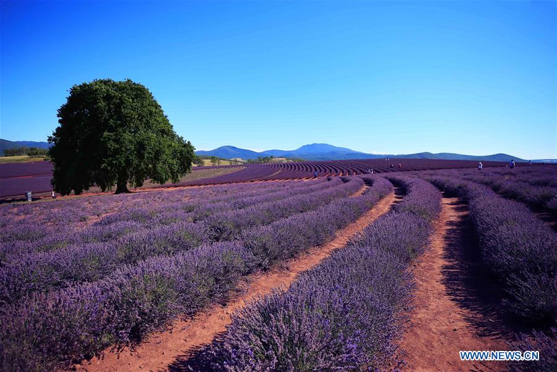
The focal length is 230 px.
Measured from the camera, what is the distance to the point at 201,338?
2693 mm

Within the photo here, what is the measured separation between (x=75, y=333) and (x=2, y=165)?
51.5 m

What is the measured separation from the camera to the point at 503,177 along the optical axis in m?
14.8

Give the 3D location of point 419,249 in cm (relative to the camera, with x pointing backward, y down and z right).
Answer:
(-480, 131, 290)

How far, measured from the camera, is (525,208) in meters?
6.44

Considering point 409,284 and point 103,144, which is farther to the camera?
point 103,144

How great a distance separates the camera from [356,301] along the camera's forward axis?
2.21 meters

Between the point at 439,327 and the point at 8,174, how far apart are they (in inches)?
1743

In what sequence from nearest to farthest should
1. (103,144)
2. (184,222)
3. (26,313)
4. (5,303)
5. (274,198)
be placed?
(26,313) < (5,303) < (184,222) < (274,198) < (103,144)

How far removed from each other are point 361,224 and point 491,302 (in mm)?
4375

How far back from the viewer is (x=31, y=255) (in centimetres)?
373

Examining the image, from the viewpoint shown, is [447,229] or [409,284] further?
[447,229]

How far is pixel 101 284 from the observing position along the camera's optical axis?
2807 mm

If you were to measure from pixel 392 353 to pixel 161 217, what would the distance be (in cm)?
652

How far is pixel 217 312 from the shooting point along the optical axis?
322 cm

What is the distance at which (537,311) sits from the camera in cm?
261

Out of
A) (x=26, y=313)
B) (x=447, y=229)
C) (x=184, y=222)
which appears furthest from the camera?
(x=447, y=229)

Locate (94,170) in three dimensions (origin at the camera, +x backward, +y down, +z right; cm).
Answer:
(-1487, -97, -1174)

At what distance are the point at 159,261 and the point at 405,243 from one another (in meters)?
4.19

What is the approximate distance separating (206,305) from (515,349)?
11.0 ft

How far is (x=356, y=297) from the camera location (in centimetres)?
229

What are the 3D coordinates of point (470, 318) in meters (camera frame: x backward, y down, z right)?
(-2.96, 1.68, 2.43)

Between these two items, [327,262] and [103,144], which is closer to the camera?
[327,262]
